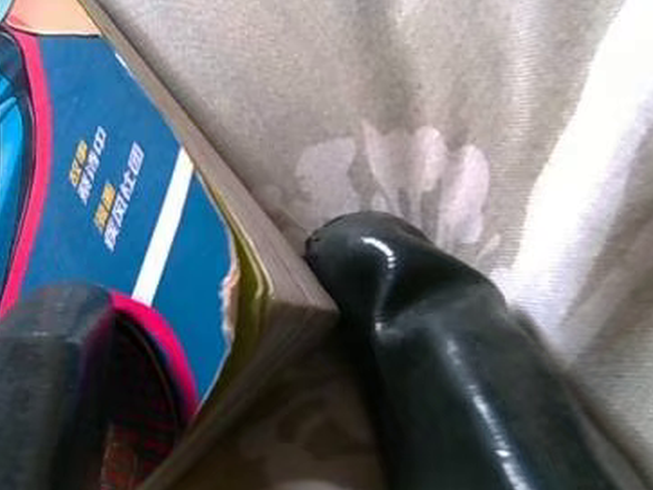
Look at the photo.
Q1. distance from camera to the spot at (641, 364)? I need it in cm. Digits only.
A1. 7.5

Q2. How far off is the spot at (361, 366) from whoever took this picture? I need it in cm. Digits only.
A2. 9.5

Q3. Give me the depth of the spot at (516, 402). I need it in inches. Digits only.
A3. 3.0

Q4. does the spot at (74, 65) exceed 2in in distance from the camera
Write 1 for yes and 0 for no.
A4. 1

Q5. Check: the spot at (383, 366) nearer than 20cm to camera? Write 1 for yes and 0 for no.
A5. 1

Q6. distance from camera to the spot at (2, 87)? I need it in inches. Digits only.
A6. 4.7

